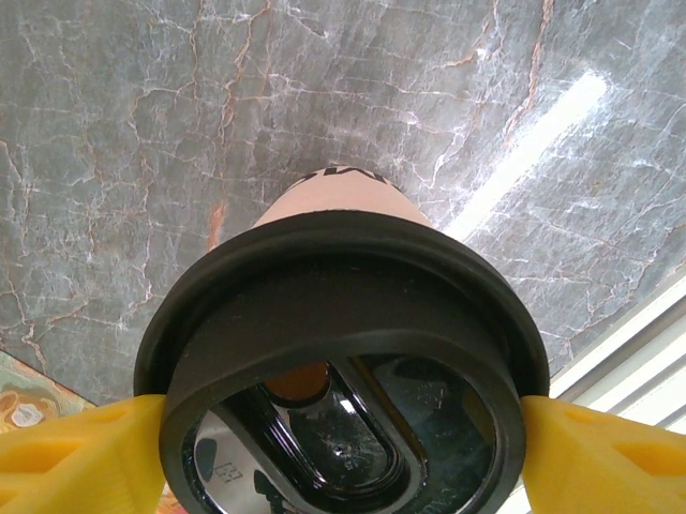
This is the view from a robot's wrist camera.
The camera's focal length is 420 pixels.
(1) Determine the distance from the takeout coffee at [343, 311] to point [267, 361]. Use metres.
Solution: 0.014 metres
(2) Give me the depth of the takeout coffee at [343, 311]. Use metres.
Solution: 0.068 metres
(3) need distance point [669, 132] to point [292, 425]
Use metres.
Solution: 0.190 metres
